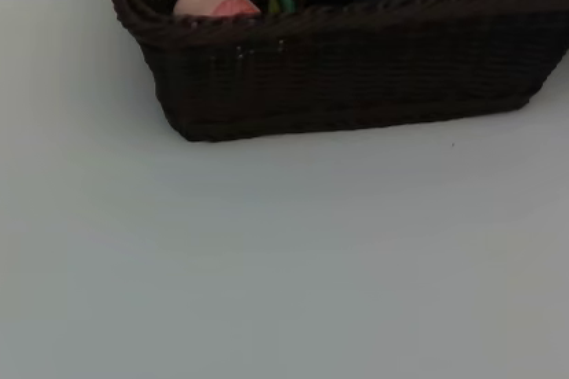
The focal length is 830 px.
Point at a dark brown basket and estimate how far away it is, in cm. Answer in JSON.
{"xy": [465, 51], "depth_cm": 46.1}
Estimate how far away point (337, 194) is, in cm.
49.5
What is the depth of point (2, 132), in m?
0.531
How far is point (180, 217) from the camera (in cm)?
48.5
